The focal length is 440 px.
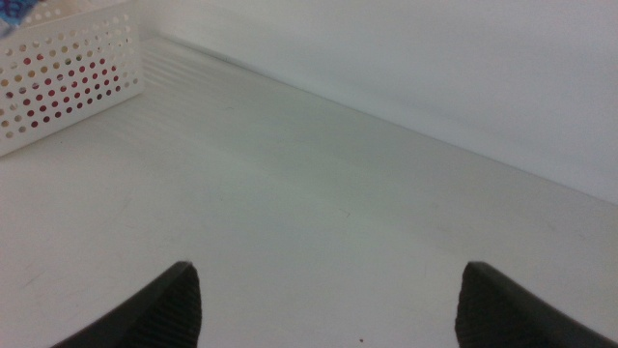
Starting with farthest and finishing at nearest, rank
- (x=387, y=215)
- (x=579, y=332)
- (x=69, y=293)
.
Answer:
(x=387, y=215), (x=69, y=293), (x=579, y=332)

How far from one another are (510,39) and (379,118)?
220 millimetres

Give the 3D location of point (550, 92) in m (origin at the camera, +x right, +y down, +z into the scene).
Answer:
(0.291, -0.098, 0.527)

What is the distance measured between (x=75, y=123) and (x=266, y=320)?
42.3 centimetres

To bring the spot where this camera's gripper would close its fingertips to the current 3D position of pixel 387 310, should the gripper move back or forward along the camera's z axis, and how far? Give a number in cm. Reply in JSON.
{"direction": "forward", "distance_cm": 29.7}

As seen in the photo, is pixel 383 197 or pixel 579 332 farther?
pixel 383 197

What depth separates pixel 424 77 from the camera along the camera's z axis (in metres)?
0.606

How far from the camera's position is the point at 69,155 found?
1.880 ft

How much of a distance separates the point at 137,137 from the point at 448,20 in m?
0.441

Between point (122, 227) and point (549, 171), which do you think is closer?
point (122, 227)

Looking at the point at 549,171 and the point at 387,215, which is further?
the point at 549,171

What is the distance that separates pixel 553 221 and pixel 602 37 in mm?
212

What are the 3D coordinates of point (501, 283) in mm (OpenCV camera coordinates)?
(44, 25, 100)

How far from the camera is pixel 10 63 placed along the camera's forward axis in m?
0.494

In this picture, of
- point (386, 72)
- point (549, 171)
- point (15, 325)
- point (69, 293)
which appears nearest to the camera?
point (15, 325)

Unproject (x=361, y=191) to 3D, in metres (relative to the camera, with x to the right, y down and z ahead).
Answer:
(0.066, 0.022, 0.548)

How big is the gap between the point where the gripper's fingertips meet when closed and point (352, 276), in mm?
336

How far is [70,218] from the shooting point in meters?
0.486

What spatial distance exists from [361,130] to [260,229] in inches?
9.93

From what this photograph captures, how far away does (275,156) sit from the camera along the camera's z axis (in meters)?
0.597

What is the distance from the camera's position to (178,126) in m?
0.640

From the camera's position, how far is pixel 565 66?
504 mm

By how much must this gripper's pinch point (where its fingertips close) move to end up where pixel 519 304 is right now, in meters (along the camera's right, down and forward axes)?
(0.037, -0.005, -0.028)

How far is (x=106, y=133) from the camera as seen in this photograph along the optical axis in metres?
0.615

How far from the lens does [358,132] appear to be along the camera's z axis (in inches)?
25.66

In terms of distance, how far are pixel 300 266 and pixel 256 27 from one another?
0.441 m

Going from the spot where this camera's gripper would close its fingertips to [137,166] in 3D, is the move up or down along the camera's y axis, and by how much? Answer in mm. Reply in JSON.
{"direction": "up", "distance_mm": 41}
